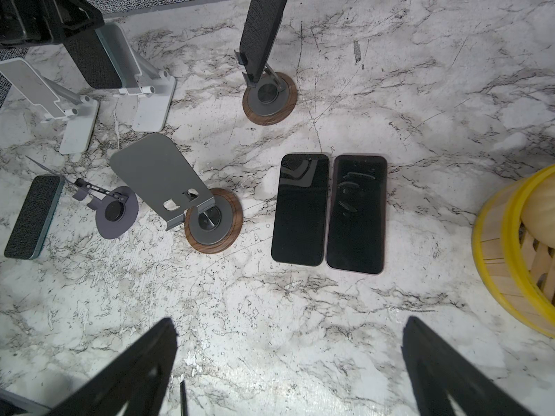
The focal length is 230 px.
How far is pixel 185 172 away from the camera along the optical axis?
0.900 ft

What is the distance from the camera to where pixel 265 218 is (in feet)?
1.135

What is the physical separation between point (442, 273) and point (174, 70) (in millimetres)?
561

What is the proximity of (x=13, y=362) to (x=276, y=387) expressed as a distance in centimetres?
43.4

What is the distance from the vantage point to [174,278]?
360mm

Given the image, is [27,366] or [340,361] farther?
[27,366]

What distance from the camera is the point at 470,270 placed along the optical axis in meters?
0.262

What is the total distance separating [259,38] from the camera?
0.292 metres

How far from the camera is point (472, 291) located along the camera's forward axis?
0.257 meters

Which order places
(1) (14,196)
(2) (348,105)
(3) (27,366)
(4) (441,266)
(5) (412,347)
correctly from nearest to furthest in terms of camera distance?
(5) (412,347) < (4) (441,266) < (2) (348,105) < (3) (27,366) < (1) (14,196)

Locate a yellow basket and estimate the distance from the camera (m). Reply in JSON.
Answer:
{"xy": [478, 238], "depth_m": 0.255}

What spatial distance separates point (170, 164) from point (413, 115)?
331mm

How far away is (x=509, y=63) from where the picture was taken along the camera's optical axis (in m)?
0.307

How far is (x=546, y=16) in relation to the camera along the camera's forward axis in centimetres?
30.9

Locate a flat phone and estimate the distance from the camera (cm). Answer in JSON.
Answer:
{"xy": [300, 211], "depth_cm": 32.7}

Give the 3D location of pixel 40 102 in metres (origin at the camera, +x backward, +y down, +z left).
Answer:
(-0.442, -0.181, 0.433)

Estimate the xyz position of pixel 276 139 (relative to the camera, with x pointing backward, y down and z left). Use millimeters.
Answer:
(-375, -104, 1)

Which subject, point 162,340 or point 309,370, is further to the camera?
point 309,370

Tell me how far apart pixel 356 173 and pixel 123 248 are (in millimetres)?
385
